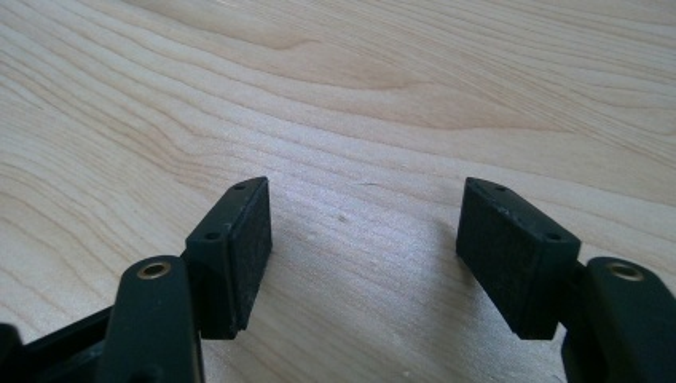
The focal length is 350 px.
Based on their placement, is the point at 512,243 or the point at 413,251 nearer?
the point at 512,243

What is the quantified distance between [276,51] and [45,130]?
9.6 centimetres

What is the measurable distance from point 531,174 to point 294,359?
10.2 centimetres

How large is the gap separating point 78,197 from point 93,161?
0.01m

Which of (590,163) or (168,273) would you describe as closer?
(168,273)

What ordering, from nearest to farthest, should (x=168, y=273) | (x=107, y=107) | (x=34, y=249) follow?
(x=168, y=273)
(x=34, y=249)
(x=107, y=107)

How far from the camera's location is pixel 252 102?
0.458 feet

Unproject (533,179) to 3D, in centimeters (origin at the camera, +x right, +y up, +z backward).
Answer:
(7.0, 0.4, -12.4)

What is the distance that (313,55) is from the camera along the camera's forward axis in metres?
0.15

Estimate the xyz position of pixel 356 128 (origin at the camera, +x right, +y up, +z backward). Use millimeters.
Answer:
(7, 24, -134)

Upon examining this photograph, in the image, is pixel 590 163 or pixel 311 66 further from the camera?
pixel 311 66

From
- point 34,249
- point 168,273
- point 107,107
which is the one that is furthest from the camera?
point 107,107

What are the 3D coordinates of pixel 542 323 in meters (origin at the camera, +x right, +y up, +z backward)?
(0.043, -0.027, -0.072)

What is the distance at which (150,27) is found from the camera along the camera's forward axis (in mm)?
159

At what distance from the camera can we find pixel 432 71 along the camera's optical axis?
0.15 m

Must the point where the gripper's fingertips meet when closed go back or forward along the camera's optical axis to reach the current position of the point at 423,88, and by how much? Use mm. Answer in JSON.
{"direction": "forward", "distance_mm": 31}

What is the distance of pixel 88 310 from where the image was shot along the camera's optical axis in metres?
0.10

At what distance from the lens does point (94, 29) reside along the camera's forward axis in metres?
0.16

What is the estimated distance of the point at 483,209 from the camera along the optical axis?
84 mm

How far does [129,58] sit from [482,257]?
160 mm

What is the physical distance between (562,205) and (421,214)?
49 mm

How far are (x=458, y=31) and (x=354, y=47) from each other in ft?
0.16

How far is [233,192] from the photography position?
0.09 meters

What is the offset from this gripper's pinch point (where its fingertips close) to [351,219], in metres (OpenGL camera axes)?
(-0.004, -0.003, -0.005)

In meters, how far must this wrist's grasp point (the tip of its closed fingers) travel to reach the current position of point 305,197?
0.02

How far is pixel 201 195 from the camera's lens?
121 mm

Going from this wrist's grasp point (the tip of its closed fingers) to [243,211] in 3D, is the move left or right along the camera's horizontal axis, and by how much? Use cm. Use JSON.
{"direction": "left", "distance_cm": 2.9}
